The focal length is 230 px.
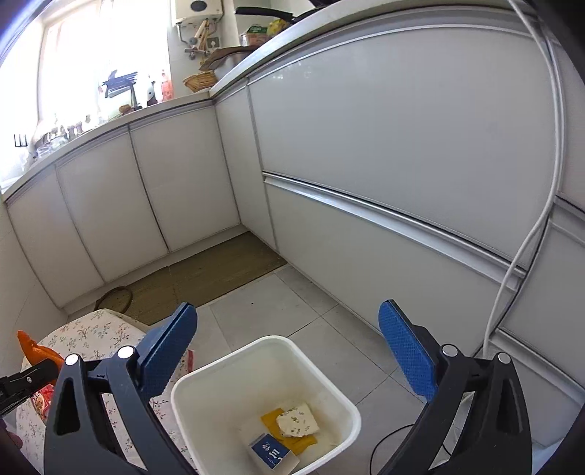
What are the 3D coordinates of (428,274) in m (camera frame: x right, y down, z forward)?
(0.237, 0.055, 0.325)

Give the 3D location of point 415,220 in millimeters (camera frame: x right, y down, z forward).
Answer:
(201, -33, 316)

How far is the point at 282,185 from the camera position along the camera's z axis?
2.099ft

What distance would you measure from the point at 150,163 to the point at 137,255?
0.441 meters

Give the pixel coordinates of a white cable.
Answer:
(527,238)

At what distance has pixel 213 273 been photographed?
96.8 centimetres

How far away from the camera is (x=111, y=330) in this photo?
0.382 metres

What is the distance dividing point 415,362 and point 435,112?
0.297 meters

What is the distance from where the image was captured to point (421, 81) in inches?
7.94

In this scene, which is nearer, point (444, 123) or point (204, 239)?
point (444, 123)

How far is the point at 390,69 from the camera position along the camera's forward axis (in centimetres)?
22.8

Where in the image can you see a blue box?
(271, 455)

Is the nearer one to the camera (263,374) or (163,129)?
(263,374)

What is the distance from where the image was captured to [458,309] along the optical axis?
0.932ft

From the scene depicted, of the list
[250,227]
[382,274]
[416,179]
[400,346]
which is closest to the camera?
[400,346]

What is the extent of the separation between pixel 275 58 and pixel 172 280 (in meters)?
0.974

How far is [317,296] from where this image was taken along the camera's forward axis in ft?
2.542

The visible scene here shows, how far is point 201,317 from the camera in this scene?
0.749 metres

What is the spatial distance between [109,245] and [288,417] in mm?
1006
